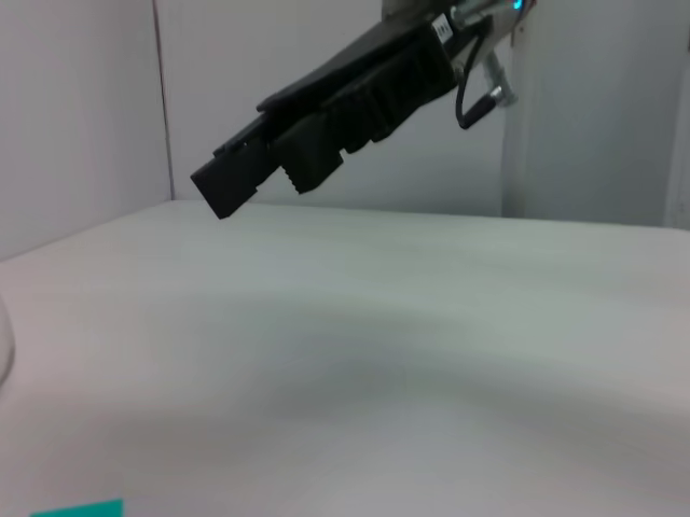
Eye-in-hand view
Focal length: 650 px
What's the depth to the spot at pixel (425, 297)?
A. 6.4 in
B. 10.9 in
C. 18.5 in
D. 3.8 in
C.
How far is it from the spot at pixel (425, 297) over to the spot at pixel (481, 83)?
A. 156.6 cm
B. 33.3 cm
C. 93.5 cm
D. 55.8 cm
B.
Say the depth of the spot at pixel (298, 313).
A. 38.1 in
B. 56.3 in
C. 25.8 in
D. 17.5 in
D.
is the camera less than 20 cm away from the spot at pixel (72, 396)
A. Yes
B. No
B.
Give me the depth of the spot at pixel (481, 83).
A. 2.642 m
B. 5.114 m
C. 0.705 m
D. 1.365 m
C.
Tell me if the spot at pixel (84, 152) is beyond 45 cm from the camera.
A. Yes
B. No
A.
